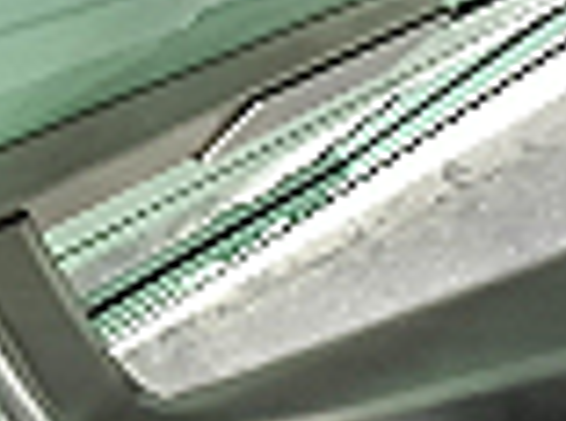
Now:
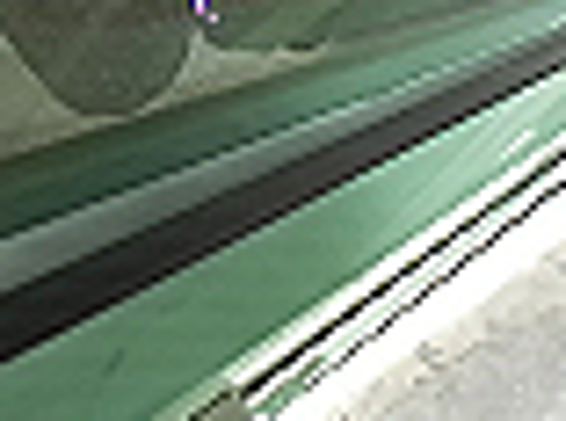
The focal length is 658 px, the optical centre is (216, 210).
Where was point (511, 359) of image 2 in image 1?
[540, 180]
